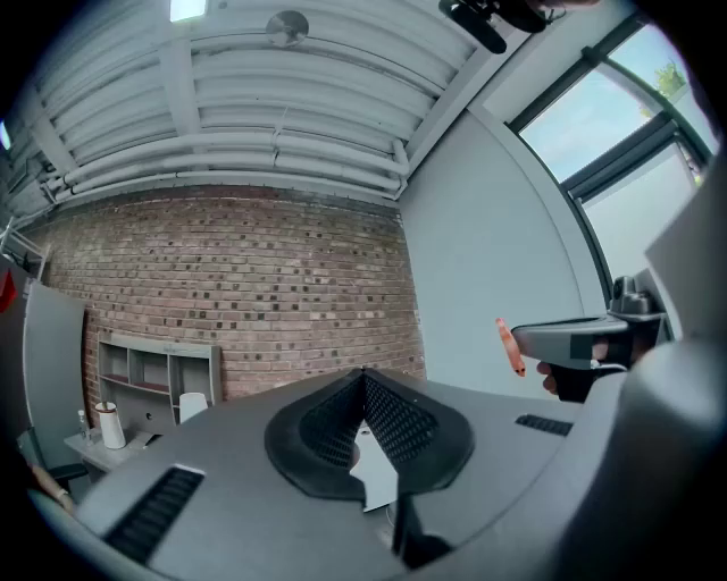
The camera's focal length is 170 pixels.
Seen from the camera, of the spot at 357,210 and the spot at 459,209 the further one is the spot at 357,210.
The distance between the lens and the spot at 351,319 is 1.11 m.
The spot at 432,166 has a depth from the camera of 1.23 m.
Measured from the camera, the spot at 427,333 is 1.23 m away.
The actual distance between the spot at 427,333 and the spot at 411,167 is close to 1.42 m.
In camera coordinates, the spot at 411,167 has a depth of 1.31 m.
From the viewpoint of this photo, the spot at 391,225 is 1.50 m away.
